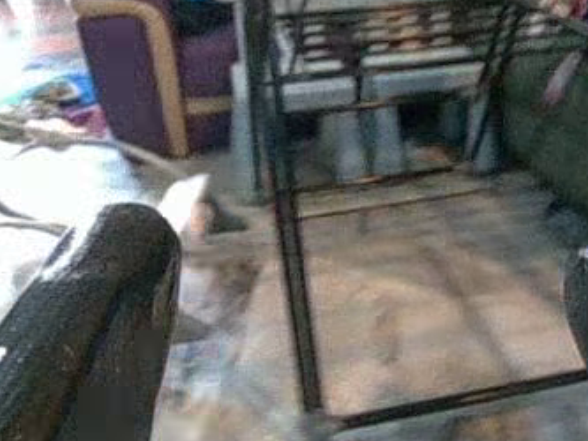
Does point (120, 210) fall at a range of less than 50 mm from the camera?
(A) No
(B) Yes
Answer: A
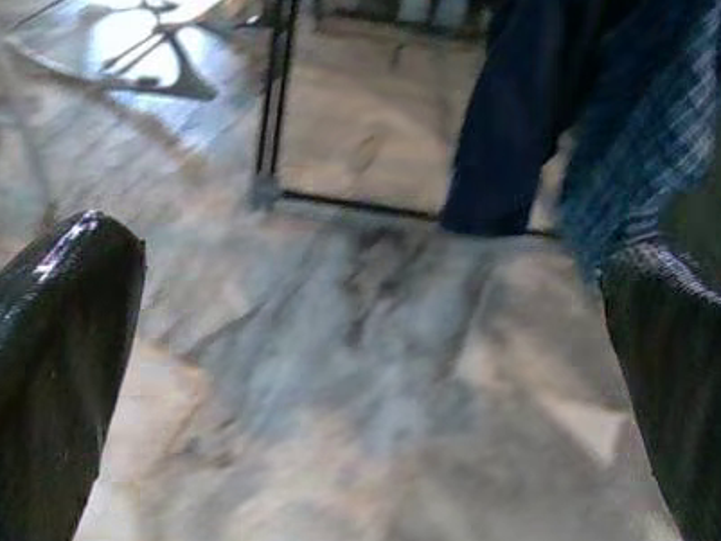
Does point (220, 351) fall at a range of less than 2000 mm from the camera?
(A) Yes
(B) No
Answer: A
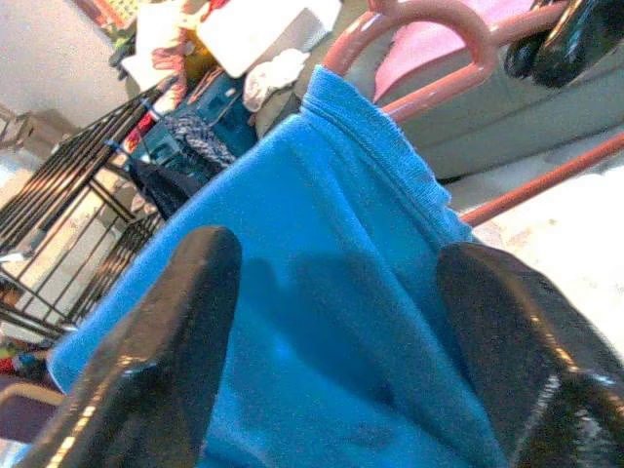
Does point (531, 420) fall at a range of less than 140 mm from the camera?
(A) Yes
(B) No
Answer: A
